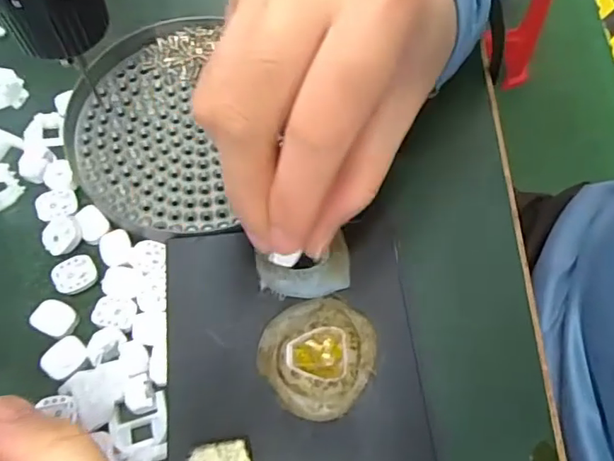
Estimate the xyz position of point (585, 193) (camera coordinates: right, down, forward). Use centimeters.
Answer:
(20.9, -2.8, 40.2)

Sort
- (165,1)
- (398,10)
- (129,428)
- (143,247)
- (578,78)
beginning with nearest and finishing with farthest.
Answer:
(398,10), (129,428), (143,247), (165,1), (578,78)

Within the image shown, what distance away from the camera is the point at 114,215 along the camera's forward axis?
0.229m

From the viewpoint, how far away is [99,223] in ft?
0.759

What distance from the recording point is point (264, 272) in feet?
0.670

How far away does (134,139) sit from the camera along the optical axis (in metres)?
0.245

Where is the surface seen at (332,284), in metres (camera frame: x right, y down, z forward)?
(0.010, 0.021, 0.205)

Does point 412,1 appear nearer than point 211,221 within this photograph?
Yes

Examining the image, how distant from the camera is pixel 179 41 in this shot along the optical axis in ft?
0.860

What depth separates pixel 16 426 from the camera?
15.2 cm

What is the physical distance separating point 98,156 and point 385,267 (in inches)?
6.13

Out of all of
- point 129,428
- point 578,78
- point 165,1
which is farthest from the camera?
point 578,78

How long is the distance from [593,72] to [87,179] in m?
1.278

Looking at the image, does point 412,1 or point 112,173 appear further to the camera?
point 112,173

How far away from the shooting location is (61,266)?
0.220 m

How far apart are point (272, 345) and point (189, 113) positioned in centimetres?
12.1

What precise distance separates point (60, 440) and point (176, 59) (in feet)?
0.595

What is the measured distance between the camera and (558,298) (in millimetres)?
345

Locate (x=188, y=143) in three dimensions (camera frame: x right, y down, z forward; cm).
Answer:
(-5.4, -4.0, 24.4)

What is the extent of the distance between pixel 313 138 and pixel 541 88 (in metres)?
1.241

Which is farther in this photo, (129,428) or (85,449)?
(129,428)

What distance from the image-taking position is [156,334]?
0.696 feet

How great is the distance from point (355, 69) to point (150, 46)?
158 millimetres
